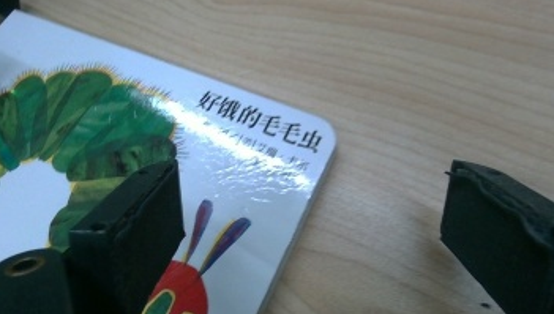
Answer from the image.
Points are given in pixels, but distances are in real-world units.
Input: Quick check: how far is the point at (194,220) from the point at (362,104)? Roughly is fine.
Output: roughly 8 centimetres
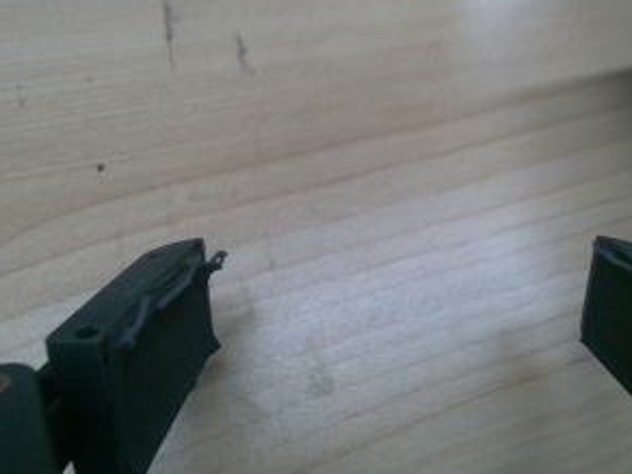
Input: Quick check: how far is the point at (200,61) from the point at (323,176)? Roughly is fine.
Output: roughly 5 centimetres
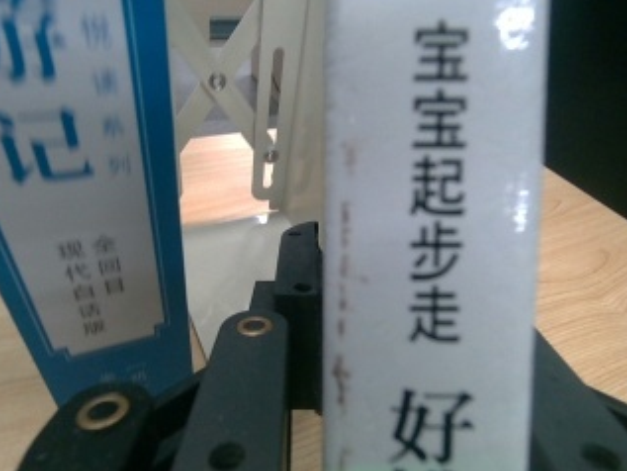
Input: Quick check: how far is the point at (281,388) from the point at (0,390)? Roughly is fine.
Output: roughly 19 centimetres
